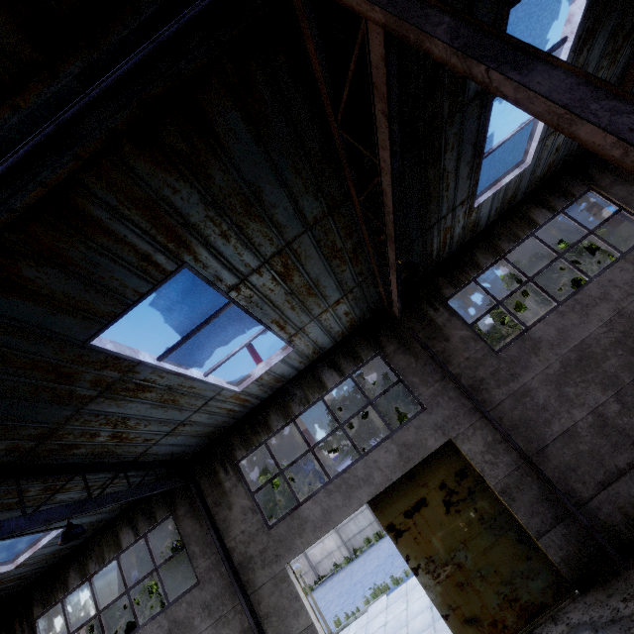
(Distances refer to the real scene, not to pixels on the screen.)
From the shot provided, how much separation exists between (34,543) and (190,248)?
10330 millimetres

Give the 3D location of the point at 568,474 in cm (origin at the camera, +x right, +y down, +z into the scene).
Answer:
(599, 374, 756)

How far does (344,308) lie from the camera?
8.61 metres

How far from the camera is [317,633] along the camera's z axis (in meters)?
7.86

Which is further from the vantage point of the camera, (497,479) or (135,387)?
(497,479)

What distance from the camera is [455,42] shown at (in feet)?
6.52

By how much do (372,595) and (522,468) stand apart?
34.9 feet

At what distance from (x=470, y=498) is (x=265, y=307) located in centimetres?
707

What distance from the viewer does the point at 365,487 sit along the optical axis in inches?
337

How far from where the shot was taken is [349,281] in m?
7.75

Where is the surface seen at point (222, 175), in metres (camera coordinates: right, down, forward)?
(-1.23, -1.83, 4.12)

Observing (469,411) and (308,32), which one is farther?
(469,411)

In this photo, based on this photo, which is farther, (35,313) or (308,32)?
(35,313)

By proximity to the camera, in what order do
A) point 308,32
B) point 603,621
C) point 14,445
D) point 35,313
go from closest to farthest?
point 308,32 < point 35,313 < point 14,445 < point 603,621

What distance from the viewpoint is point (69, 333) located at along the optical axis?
4543mm

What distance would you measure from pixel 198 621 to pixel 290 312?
8.87m

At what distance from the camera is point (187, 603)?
8805mm

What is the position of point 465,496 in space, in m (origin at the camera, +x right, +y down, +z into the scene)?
(3.79, 4.60, 8.11)

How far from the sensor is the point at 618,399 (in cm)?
773

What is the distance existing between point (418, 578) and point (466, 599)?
110 centimetres

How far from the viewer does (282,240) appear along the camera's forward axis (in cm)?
553

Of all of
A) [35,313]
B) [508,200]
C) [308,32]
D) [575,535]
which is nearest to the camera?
[308,32]

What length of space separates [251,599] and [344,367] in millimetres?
6655
